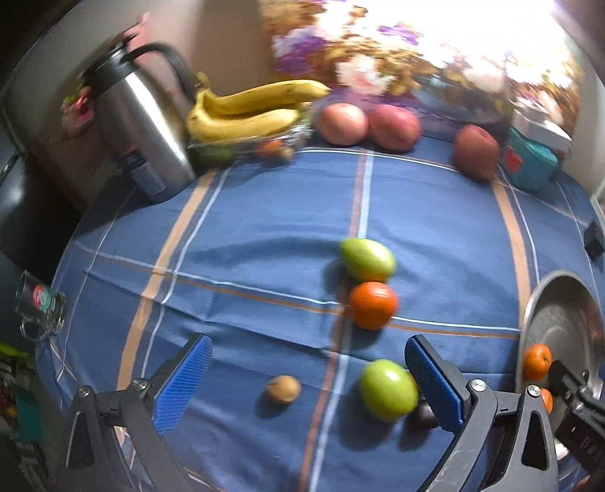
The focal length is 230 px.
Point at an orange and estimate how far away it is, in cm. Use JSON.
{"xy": [373, 301], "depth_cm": 16.9}
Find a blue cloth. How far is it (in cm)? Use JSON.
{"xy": [250, 272], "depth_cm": 22.9}
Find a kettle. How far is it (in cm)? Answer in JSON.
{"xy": [141, 123], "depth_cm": 20.7}
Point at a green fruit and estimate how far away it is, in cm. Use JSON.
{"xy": [387, 388], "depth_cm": 13.7}
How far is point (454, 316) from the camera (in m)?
0.18
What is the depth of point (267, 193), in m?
0.28
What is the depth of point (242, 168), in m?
0.31
